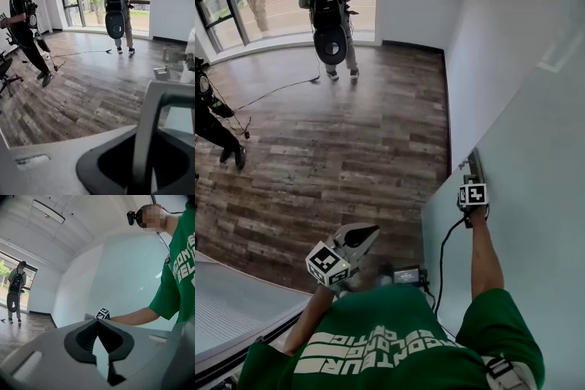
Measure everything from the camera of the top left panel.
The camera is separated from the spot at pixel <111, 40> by 241 cm.
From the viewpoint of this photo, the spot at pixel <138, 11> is 196 cm away.
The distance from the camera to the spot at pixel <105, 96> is 142 cm.
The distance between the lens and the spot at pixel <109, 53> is 204 cm.
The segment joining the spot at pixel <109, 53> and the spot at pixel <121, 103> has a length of 120 cm.
